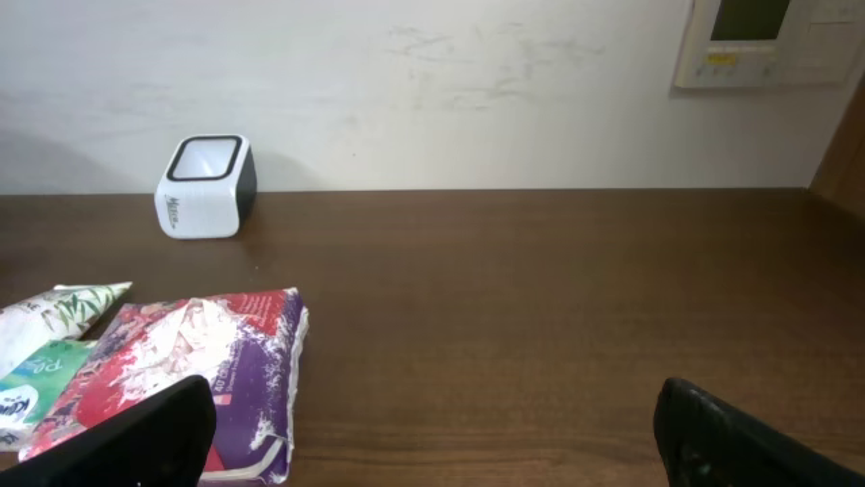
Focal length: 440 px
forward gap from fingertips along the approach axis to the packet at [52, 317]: 18.9 cm
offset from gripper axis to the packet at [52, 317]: 27.3 cm to the left, 10.8 cm down
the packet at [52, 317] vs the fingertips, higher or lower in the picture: higher
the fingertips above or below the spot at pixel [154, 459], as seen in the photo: above
